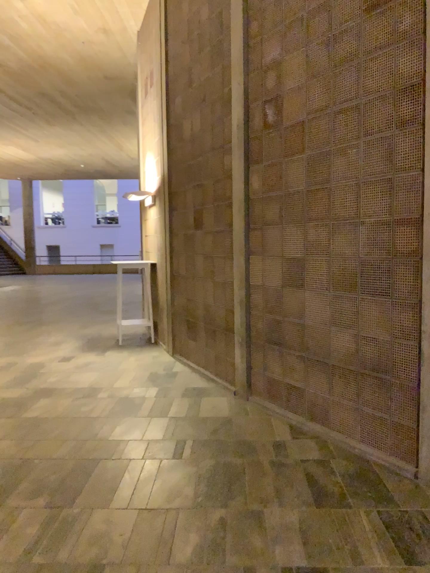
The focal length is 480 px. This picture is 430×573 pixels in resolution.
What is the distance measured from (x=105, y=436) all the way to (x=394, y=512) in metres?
2.02

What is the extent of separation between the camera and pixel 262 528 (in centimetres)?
238

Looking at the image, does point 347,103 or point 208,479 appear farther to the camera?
point 347,103

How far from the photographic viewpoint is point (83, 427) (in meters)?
3.69

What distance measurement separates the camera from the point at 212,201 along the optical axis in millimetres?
4680

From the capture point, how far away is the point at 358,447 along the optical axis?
126 inches

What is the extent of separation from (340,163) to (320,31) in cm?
95

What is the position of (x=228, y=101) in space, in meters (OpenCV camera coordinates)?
(0.13, -1.65, 4.40)

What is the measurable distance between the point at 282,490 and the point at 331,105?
249 cm

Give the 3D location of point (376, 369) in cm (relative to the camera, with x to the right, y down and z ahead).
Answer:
(105, 57, 308)

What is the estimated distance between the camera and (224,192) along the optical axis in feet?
14.8

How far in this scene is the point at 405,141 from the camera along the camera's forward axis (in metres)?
2.80

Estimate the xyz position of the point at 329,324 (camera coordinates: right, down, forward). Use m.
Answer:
(0.82, 0.32, 3.41)

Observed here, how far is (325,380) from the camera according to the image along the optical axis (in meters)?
3.48

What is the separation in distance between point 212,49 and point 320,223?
7.15ft

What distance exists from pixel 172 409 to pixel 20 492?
1546 millimetres

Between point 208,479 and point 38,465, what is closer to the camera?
point 208,479

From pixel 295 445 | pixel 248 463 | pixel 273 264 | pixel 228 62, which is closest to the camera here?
pixel 248 463

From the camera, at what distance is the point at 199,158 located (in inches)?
189

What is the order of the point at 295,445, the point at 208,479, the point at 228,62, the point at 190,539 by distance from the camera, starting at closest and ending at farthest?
the point at 190,539 < the point at 208,479 < the point at 295,445 < the point at 228,62

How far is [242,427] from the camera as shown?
365cm

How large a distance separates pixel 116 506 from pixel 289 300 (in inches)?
76.4

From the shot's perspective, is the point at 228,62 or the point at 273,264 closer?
the point at 273,264
